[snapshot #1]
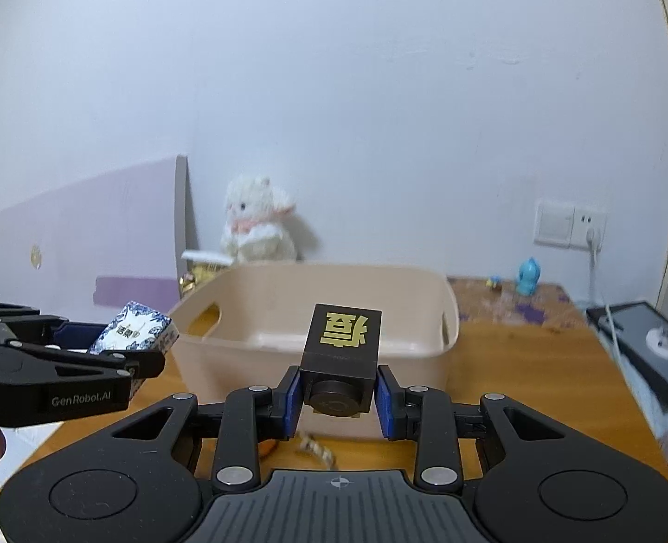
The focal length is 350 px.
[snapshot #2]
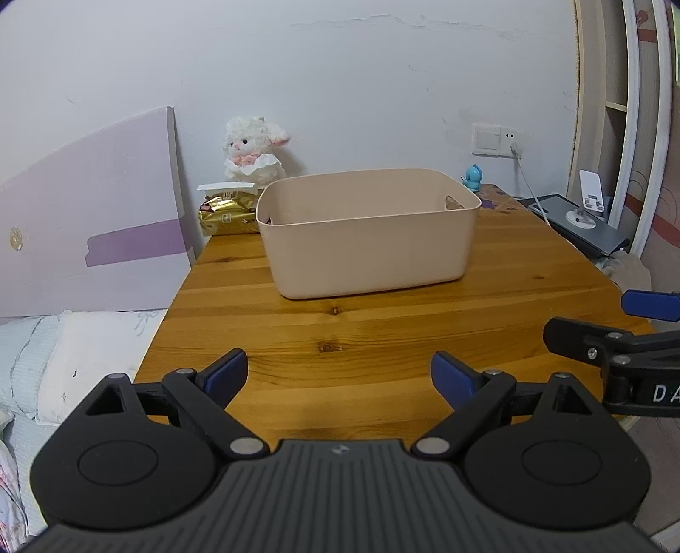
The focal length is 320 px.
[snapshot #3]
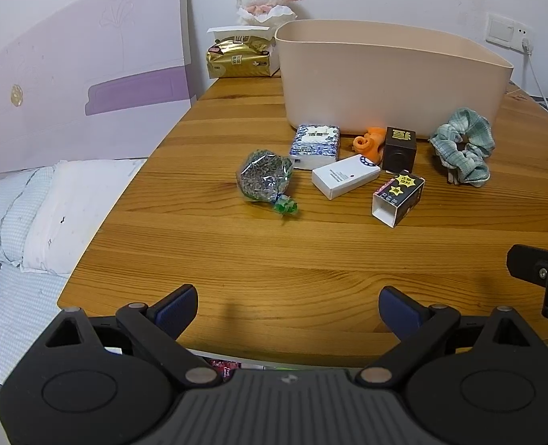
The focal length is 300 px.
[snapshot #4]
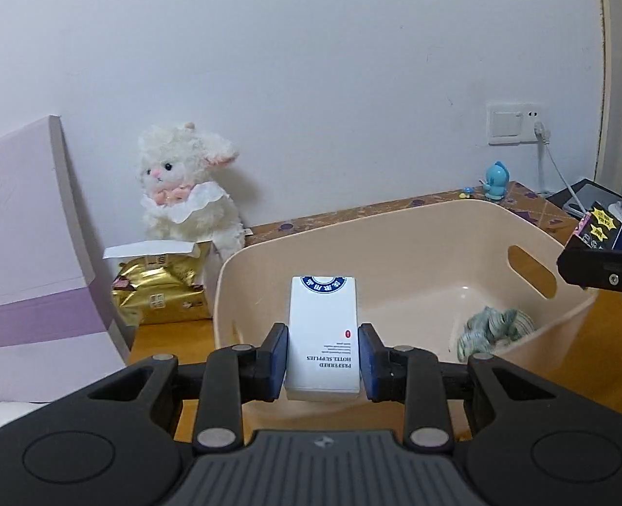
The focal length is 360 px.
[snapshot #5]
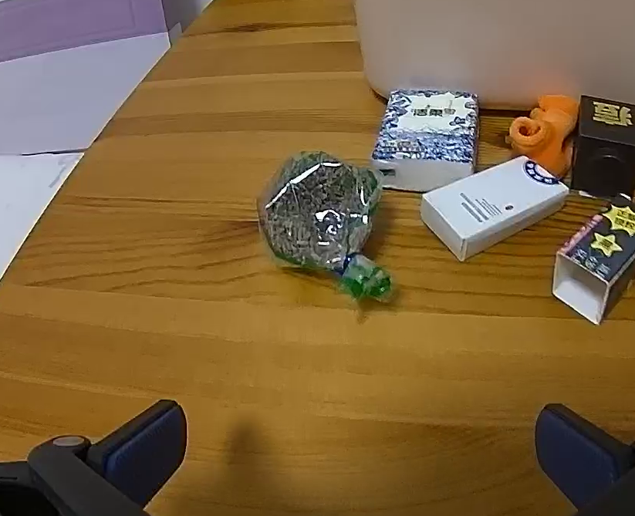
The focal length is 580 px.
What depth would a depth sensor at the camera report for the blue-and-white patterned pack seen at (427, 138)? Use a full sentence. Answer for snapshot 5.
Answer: The blue-and-white patterned pack seen at (427, 138) lies at roughly 10.3 inches from the camera.
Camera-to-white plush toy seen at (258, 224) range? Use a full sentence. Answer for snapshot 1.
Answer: From the look of it, the white plush toy seen at (258, 224) is 26.0 inches from the camera.
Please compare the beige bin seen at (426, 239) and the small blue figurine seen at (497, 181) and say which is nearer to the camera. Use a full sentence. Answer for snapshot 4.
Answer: Comparing how far the beige bin seen at (426, 239) and the small blue figurine seen at (497, 181) are from the camera, the nearer is the beige bin.
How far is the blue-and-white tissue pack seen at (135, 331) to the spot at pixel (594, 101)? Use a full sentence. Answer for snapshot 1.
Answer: The straight-line distance between the blue-and-white tissue pack seen at (135, 331) and the spot at pixel (594, 101) is 32.5 inches.
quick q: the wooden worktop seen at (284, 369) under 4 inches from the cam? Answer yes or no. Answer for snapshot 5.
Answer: no
